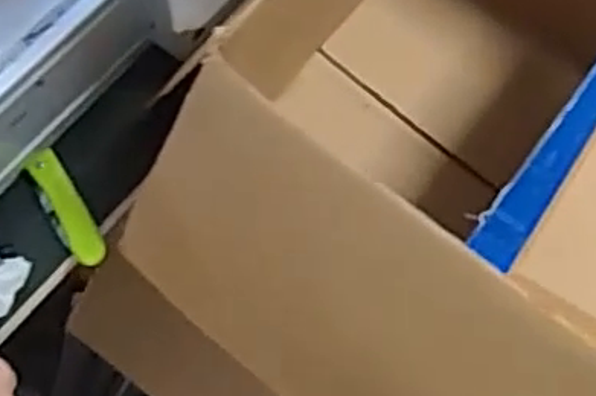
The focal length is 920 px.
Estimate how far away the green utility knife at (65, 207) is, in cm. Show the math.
Opposite edges: (35, 152), (97, 266)
True size parallel to the image plane ≈ 9.7 cm
Size in pixels = √((97 − 35)² + (266 − 152)²) = 130 px
Distance = focal length × true size / size in pixels = 920 × 9.7 / 130 = 68.6 cm
